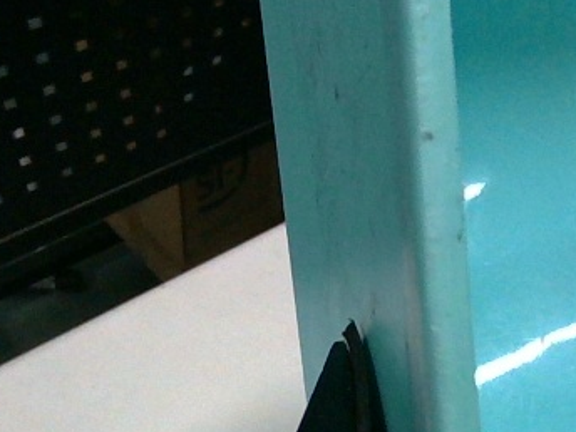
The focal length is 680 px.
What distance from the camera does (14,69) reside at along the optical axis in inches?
23.36

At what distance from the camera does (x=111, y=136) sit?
2.307 ft

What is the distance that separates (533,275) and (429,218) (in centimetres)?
11.6

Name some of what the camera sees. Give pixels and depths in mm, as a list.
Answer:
- black perforated panel [14, 51]: 583 mm

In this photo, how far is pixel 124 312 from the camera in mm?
513

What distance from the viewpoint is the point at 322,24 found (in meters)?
0.092

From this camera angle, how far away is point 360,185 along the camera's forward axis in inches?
3.30

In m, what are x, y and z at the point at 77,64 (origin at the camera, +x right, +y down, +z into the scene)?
(-0.193, -0.140, 0.630)

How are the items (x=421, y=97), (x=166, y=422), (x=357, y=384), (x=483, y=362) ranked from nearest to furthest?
(x=421, y=97), (x=357, y=384), (x=483, y=362), (x=166, y=422)

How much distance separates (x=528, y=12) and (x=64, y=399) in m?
0.353

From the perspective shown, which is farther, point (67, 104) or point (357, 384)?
point (67, 104)

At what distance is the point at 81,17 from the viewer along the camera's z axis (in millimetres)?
600

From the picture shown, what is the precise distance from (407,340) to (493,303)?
98 millimetres

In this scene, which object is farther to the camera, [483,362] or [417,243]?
[483,362]

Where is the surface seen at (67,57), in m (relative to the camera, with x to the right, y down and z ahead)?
(-0.199, -0.144, 0.620)

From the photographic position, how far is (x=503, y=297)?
0.159m

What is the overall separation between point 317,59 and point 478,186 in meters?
0.073

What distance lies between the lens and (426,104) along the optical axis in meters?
0.057
